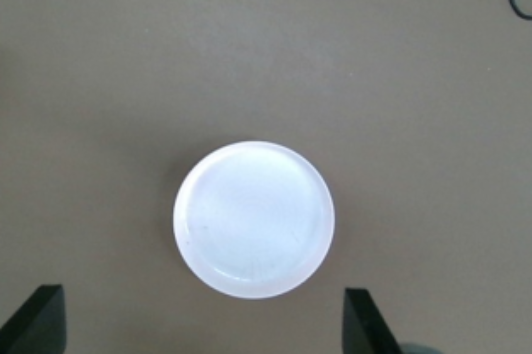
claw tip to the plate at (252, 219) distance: 39.3 centimetres
